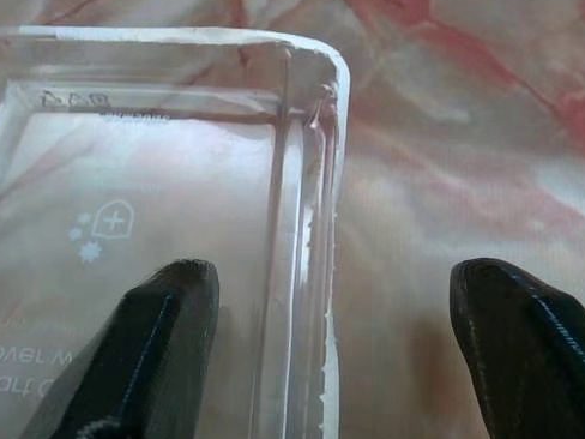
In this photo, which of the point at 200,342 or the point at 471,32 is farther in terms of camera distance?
the point at 471,32

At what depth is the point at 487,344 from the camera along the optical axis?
0.285 ft

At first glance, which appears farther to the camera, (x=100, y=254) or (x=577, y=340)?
(x=100, y=254)

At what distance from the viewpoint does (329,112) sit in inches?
5.73

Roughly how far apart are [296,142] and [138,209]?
4.8cm

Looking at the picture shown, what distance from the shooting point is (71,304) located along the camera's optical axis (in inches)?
4.66

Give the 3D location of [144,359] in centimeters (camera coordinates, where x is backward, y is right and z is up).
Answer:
(-6.3, -1.9, -1.8)

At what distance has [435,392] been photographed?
0.106 meters

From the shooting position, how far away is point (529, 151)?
140 millimetres

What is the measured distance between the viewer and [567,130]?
0.144 m

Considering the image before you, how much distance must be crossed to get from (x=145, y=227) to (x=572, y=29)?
6.06 inches

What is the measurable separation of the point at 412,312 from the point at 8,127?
12.7 centimetres

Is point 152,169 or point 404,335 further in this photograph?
point 152,169

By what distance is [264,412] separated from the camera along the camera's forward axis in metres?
0.104

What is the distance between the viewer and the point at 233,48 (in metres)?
0.147

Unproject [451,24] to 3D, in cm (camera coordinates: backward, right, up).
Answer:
(-16.8, 5.4, 6.6)

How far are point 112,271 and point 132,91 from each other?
0.201 ft

